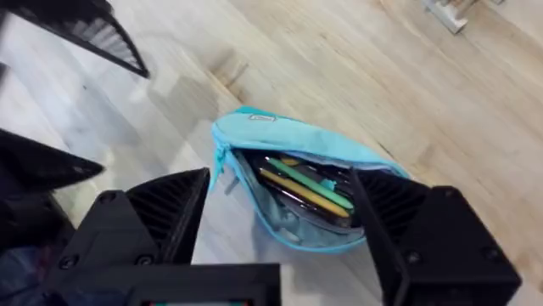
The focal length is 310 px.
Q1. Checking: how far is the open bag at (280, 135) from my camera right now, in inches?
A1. 13.2 in or so.

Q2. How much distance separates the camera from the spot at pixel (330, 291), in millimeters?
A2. I'd estimate 370 mm.

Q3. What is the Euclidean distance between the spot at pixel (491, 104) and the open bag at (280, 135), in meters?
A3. Estimated: 0.266 m.

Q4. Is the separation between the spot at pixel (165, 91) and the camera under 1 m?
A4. yes

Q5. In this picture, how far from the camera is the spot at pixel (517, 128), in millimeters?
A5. I'd estimate 370 mm.

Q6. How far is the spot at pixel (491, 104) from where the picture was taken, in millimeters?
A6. Its depth is about 380 mm.

